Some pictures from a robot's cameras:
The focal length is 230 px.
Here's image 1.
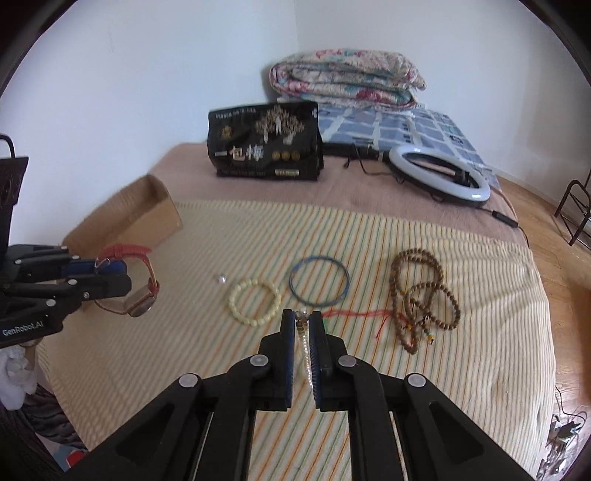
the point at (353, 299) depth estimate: 24.3cm
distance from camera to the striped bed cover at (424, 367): 18.2cm
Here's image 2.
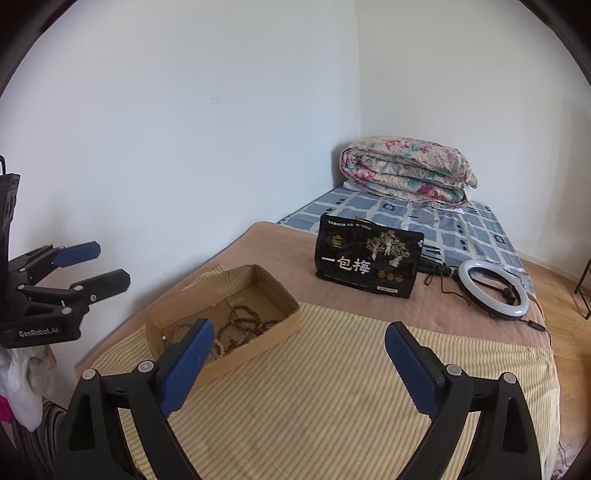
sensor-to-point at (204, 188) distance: 54.7cm
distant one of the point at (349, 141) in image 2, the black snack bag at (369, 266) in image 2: The point at (349, 141) in image 2
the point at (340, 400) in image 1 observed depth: 6.6cm
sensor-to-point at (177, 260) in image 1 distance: 30.1cm
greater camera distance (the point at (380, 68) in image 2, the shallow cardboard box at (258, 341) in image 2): The point at (380, 68) in image 2
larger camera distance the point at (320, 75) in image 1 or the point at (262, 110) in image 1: The point at (320, 75) in image 1
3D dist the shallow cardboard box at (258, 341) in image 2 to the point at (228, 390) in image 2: 9.7cm
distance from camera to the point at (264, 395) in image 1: 6.5cm
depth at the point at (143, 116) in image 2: 32.9cm
